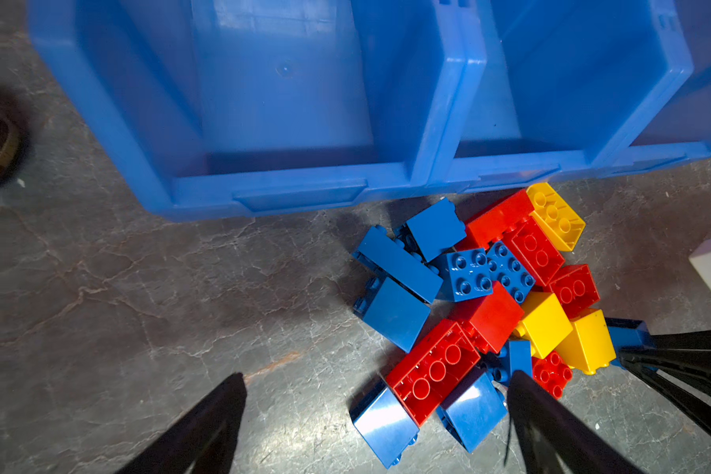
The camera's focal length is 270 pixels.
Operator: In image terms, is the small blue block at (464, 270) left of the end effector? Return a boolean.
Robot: false
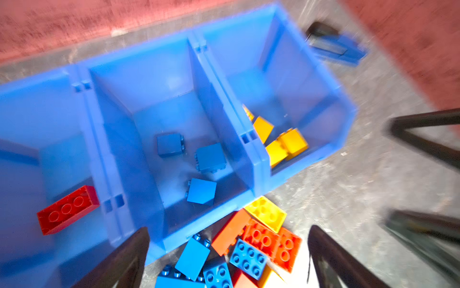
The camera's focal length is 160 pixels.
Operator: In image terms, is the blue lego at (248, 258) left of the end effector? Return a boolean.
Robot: false
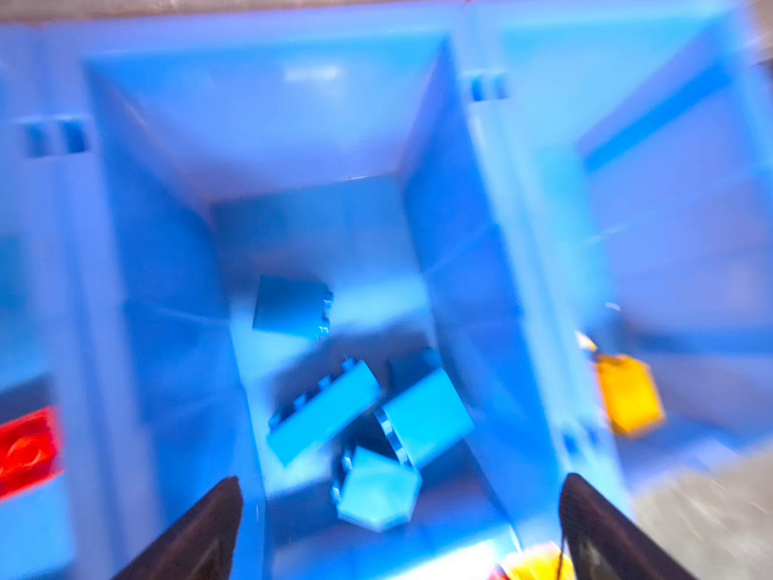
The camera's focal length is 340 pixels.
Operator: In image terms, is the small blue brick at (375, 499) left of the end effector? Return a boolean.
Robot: true
